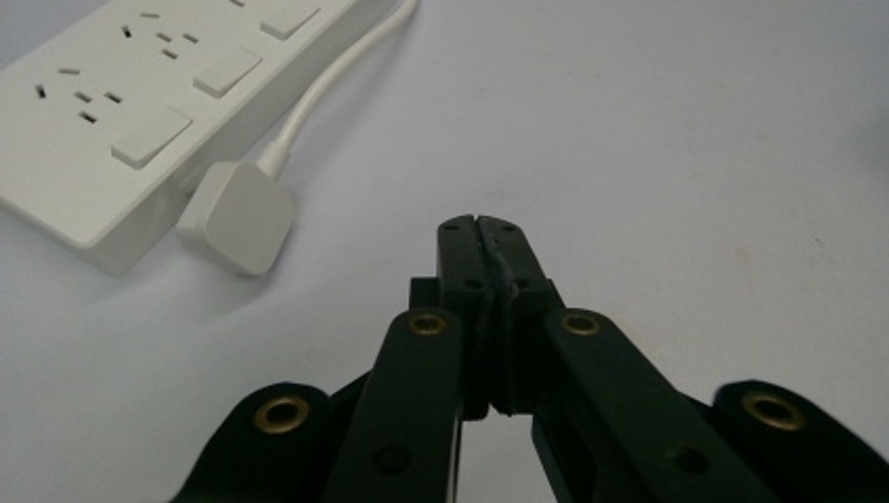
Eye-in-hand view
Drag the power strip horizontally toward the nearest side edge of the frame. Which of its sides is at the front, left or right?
Left

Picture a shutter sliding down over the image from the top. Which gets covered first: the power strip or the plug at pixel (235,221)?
The power strip

